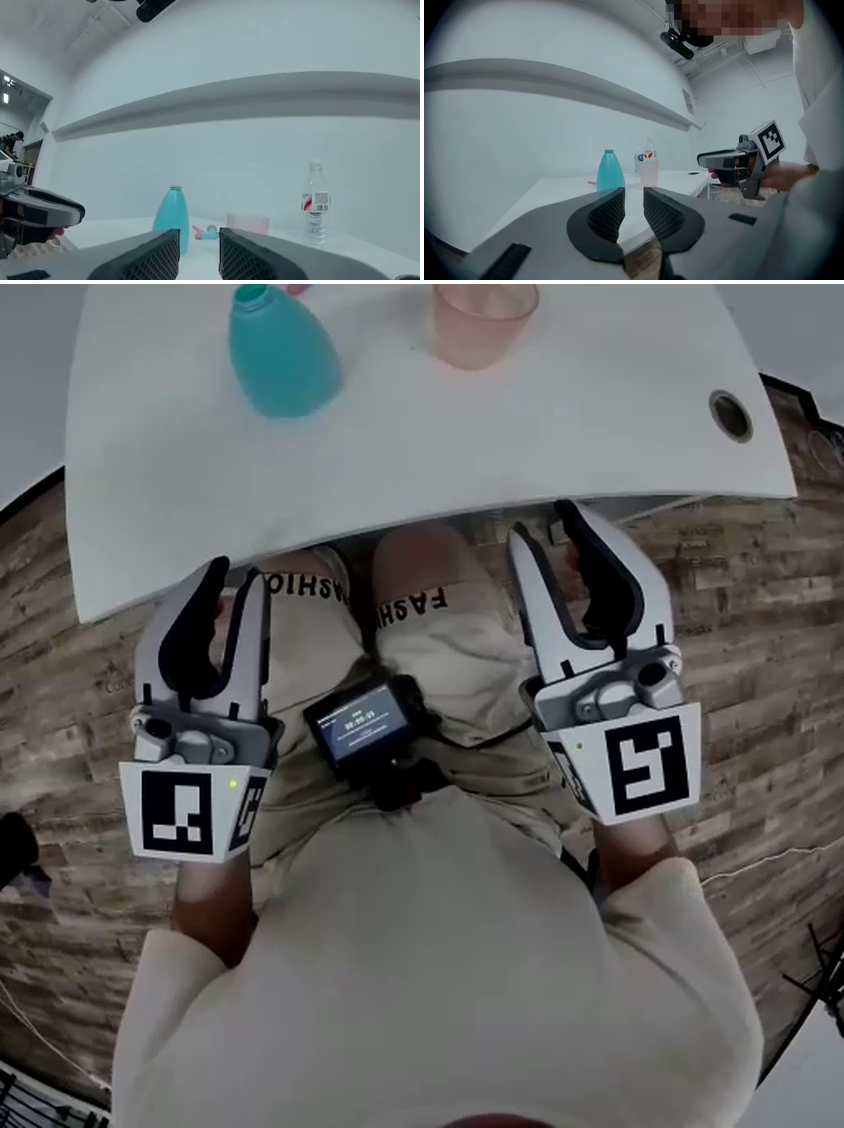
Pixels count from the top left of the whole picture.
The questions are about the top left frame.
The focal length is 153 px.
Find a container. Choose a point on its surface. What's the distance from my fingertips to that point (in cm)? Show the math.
Where the fingertips would meet: pixel (188, 227), depth ≈ 10.7 cm
Container: pixel (170, 212), depth ≈ 29.7 cm
Forward = object depth − fingertip depth = 29.7 − 10.7 = 19.0 cm
Right of the fingertips ≈ -4.9 cm
Down from the fingertips ≈ 6.4 cm
Distance = √(forward² + right² + down²) = √(19.0² + (-4.9)² + 6.4²) = 20.6 cm
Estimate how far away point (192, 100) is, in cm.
100.5
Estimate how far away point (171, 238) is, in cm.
9.8
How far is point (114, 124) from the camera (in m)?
1.421
